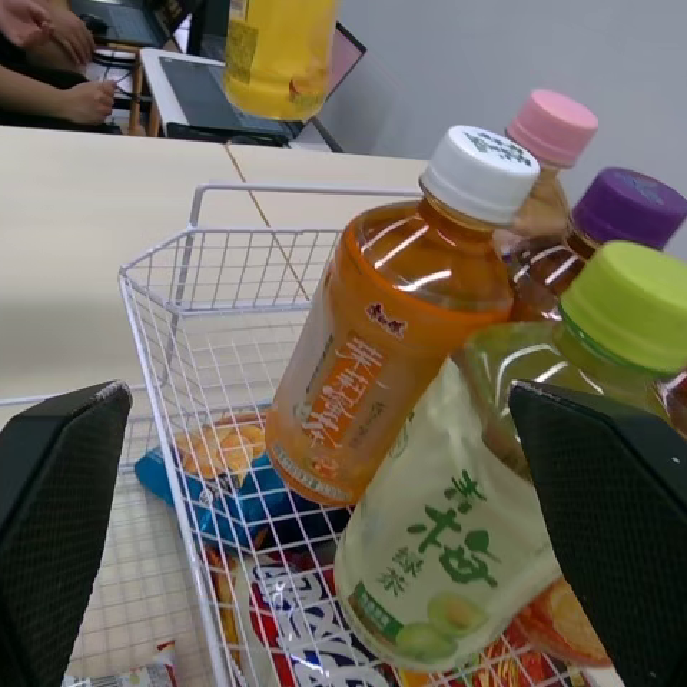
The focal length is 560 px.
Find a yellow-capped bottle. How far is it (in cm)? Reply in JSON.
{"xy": [279, 39], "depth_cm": 32.0}
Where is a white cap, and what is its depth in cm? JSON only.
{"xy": [480, 172], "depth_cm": 17.0}
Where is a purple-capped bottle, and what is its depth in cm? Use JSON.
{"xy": [626, 206], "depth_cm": 18.8}
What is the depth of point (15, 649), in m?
0.061
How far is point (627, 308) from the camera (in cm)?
13.0
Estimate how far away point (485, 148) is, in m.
0.173
